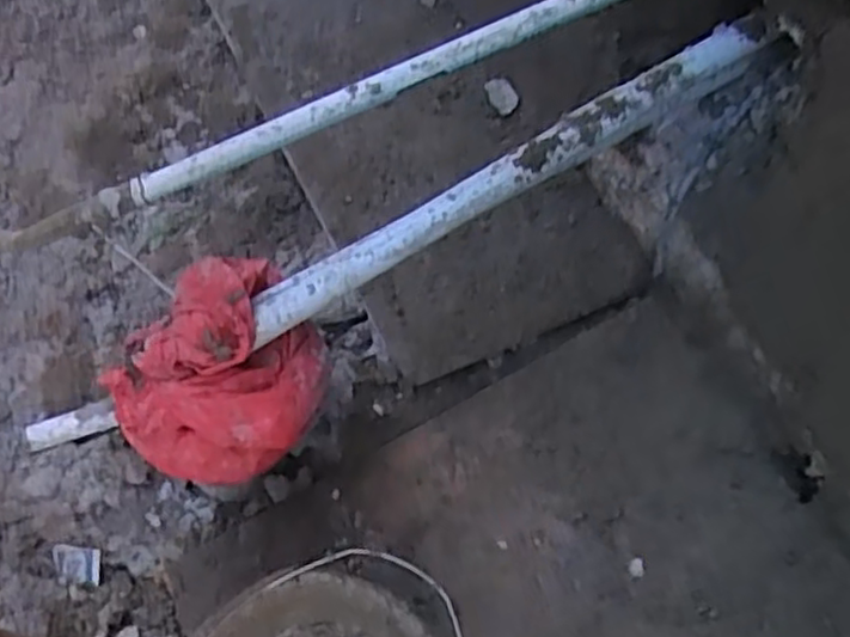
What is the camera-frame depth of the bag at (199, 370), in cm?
74.9
